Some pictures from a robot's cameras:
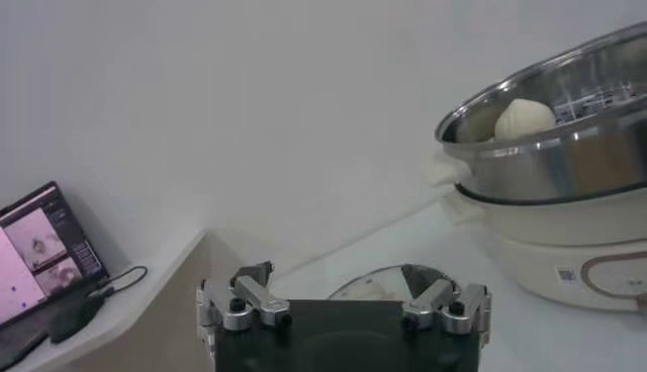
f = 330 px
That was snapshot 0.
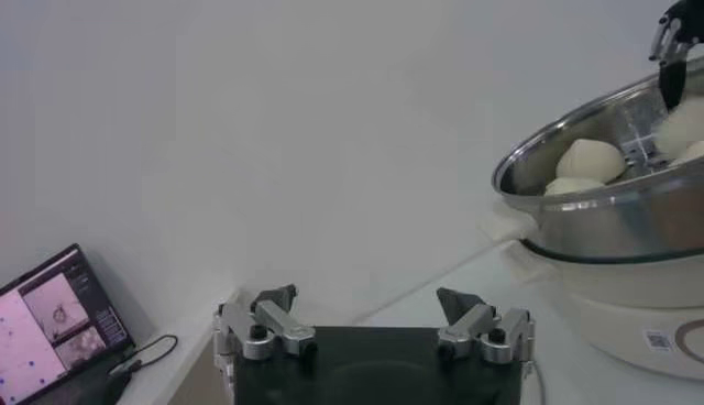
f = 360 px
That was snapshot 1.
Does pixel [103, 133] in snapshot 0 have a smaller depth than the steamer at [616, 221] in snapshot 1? No.
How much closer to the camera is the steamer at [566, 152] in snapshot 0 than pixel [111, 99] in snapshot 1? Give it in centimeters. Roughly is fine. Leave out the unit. 41
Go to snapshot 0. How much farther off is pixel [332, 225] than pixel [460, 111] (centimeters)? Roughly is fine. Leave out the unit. 28
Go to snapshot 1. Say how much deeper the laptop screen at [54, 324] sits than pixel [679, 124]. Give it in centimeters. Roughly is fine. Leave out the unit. 37
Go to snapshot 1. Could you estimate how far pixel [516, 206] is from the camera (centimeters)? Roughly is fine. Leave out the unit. 38
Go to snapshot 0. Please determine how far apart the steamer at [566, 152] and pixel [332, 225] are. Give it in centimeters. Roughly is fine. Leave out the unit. 54
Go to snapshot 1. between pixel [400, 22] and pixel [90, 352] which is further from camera pixel [90, 352]
